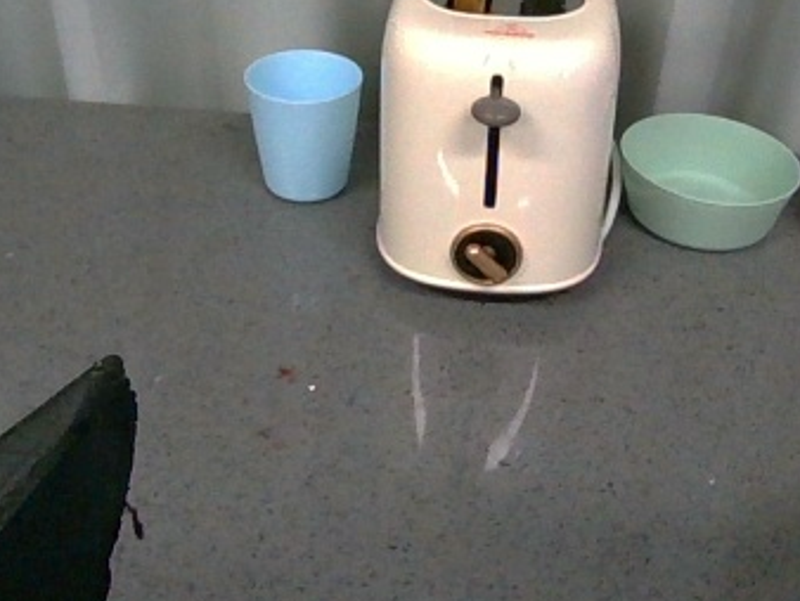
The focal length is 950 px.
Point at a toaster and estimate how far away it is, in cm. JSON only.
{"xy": [498, 98], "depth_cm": 45.7}
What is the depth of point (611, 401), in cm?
49.1
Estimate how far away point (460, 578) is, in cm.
39.5
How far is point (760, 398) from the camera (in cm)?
49.4
